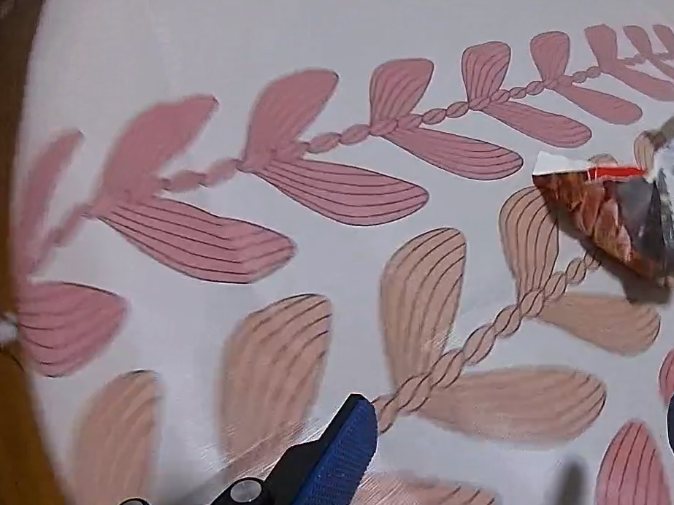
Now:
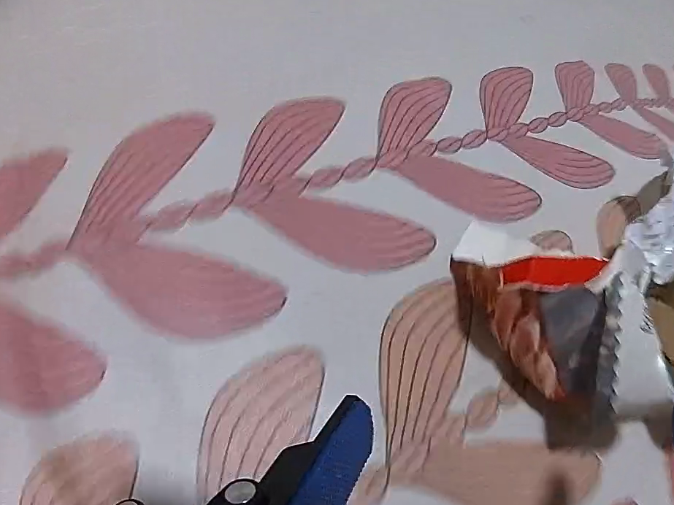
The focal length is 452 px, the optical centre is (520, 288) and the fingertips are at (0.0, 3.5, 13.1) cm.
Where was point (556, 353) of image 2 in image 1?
[630, 226]
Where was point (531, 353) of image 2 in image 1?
[613, 228]
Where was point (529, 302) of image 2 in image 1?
[610, 190]
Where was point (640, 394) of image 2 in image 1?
out of view
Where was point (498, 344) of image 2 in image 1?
[582, 230]
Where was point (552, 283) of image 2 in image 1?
[622, 175]
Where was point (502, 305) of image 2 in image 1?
[588, 197]
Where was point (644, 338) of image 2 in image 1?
out of view
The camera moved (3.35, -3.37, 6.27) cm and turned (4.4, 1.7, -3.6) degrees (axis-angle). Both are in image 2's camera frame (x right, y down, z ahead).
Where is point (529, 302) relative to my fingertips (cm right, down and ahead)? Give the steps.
Same point in image 1: (610, 190)
Lens distortion: small
Corrected for the turn = (610, 190) rotated by (-4.4, -1.7, 3.6) degrees = (600, 232)
Parallax in x = 600 - 529 = 71 px
Pixels from centre = 600 - 520 = 80 px
Depth = (focal length × move right - pixels from centre × move ahead) / parallax = (452 × 3.35 - 80 × 6.27) / 71 = (1514.2 - 501.6) / 71 = 1012.6 / 71 = 14.3 cm
Right of the camera = (x - centre x) × depth / focal length = (529 - 520) × 14.3 / 452 = 0.3 cm
Down from the camera = (y - centre y) × depth / focal length = (302 - 288) × 14.3 / 452 = 0.4 cm
Offset = (right, down, depth) - fingertips = (0.3, 0.4, 14.3) - (0.0, 3.5, 13.1) = (0.3, -3.1, 1.2) cm
Would closing now pinch that exact spot? no
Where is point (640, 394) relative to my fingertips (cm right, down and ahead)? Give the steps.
Same point in image 1: out of view, so can't triangulate
Depth ≈ 14.3 cm
Right of the camera ≈ 4.0 cm
Down from the camera ≈ 3.5 cm
Offset = (right, down, depth) - fingertips = (4.0, 3.5, 14.3) - (0.0, 3.5, 13.1) = (4.0, 0.0, 1.2) cm
Would closing now pinch that exact spot? maybe
